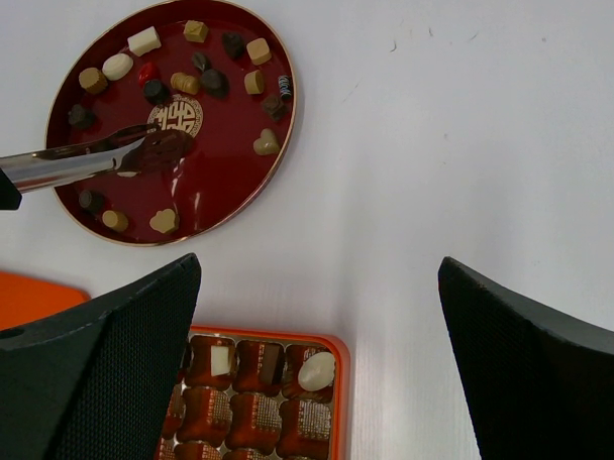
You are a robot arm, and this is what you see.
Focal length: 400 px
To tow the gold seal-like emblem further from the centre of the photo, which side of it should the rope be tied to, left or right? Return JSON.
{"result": "left"}
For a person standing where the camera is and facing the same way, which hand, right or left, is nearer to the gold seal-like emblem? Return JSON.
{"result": "left"}
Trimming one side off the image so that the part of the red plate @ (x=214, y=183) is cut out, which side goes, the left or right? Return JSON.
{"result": "left"}
